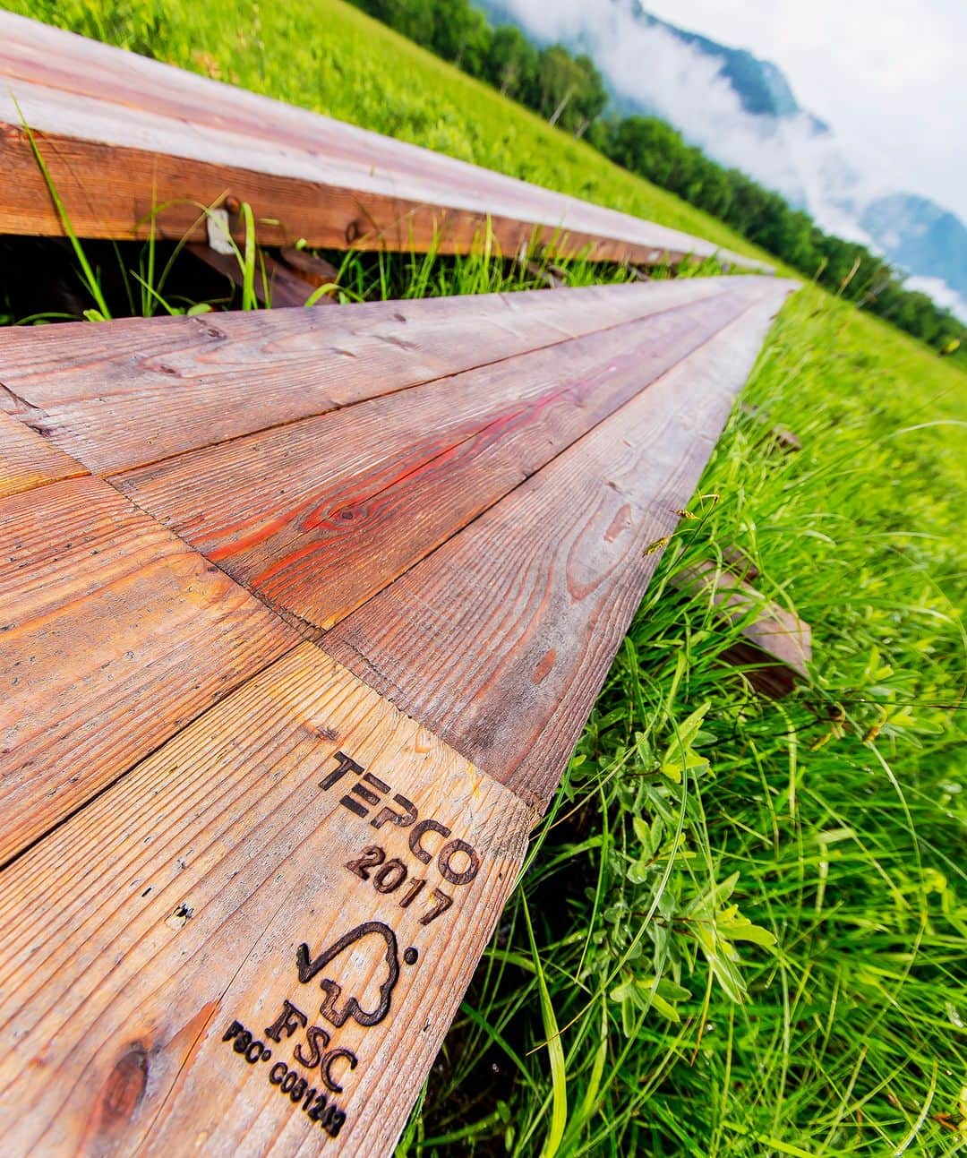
Operator: Estimate depth: the reddish wood plank at pixel 403,466. Use a full sentence.
Robot: The photo places the reddish wood plank at pixel 403,466 at a depth of 105.5 cm.
